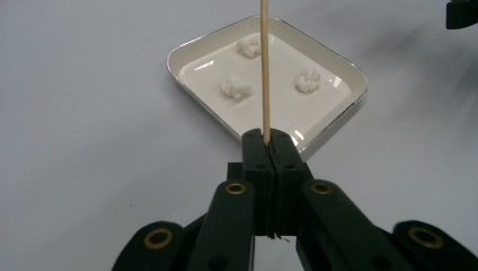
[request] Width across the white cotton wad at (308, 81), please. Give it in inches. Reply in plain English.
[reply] A grasp on the white cotton wad at (308, 81) requires a jaw opening of about 0.9 in.
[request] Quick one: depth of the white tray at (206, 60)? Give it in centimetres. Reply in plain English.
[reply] From the lens, the white tray at (206, 60) is about 25.0 cm away.
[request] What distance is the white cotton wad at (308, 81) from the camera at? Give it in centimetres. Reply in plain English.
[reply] Measured from the camera, the white cotton wad at (308, 81) is 23.2 cm away.
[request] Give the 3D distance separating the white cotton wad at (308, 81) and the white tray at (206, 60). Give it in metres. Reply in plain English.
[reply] The segment joining the white cotton wad at (308, 81) and the white tray at (206, 60) has a length of 0.103 m.
